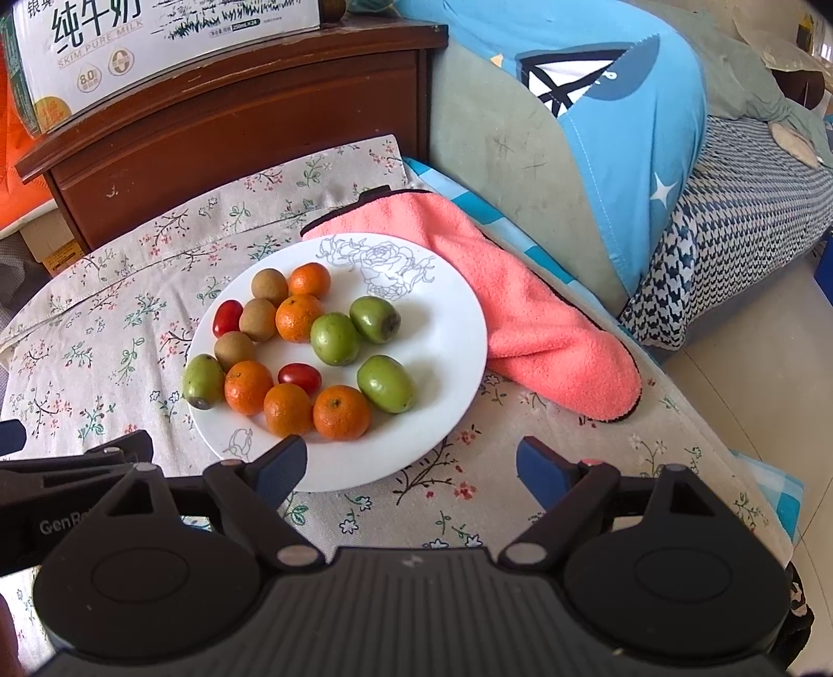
the orange at (342,410) measured width = 0.031 meters.
distance the pink towel at (545,344) to the tan round fruit at (259,313) = 0.187 meters.
proximity winner the tan round fruit at (259,313) vs the orange at (342,410) = The orange.
the pink towel distance to camera = 0.226 meters.
